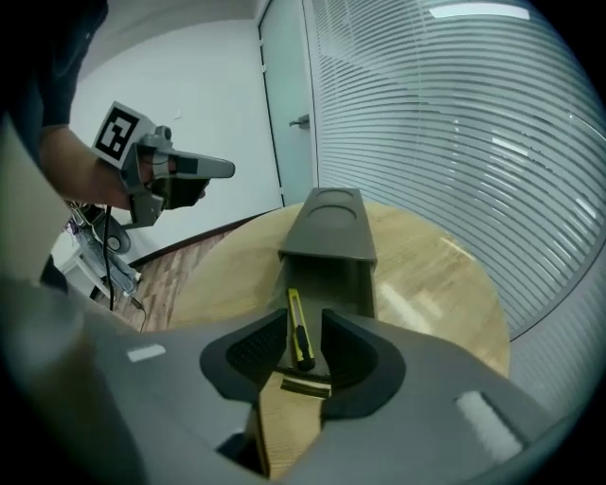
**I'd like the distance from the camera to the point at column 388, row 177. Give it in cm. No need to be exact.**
43

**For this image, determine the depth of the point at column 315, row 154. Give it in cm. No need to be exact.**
74

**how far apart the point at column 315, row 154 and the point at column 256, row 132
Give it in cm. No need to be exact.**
99

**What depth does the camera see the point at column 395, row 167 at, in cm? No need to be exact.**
39

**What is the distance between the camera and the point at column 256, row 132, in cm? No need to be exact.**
124

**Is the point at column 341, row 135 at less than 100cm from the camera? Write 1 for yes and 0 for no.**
1

